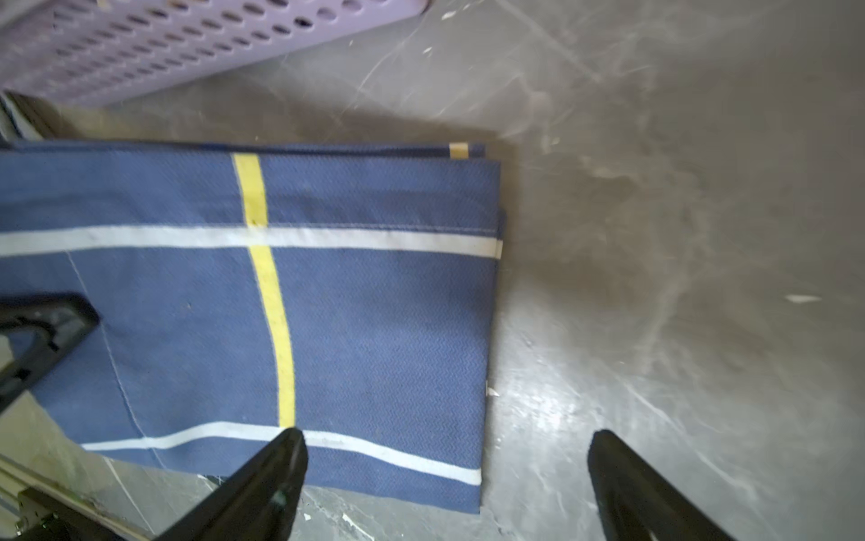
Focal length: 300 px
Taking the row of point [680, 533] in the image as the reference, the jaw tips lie above it.
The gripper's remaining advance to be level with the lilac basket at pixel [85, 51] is 14.0 centimetres.
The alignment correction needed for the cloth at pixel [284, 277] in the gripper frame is 7.2 centimetres left and 2.4 centimetres up.
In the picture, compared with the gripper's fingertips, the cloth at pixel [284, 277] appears higher.
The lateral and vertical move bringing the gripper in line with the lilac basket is 20.2 centimetres left and 11.5 centimetres up.
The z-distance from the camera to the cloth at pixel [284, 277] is 13.8 centimetres.
